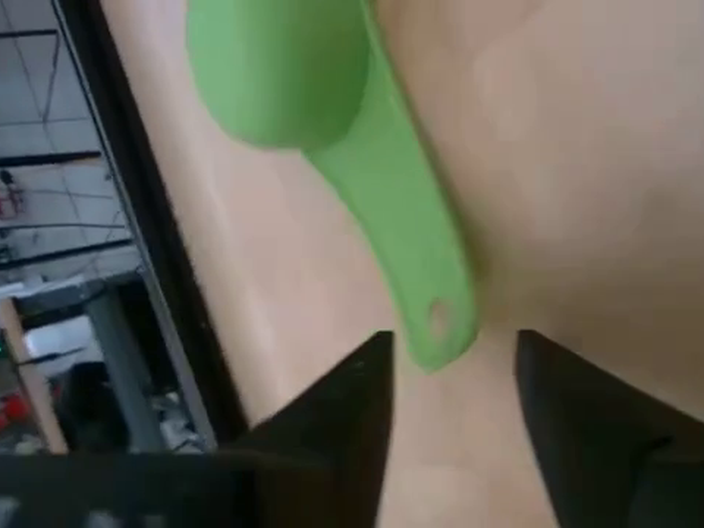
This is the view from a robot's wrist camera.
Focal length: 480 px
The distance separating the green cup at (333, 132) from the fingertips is 7.0 centimetres.
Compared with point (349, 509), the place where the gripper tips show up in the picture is higher.
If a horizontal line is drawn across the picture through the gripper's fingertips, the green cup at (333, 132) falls above it.
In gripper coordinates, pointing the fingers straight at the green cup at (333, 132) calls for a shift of 3.5 centimetres left and 4.6 centimetres up.
